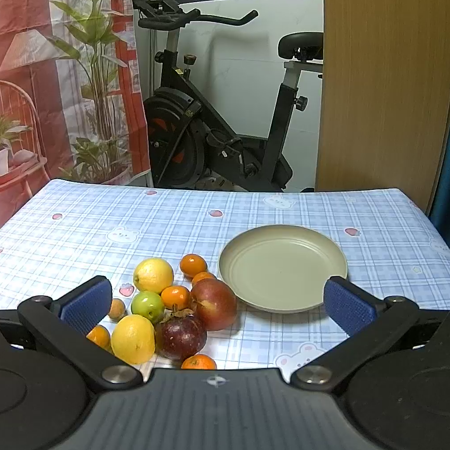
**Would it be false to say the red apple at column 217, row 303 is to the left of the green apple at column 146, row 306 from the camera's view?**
Yes.

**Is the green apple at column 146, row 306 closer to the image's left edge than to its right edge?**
Yes.

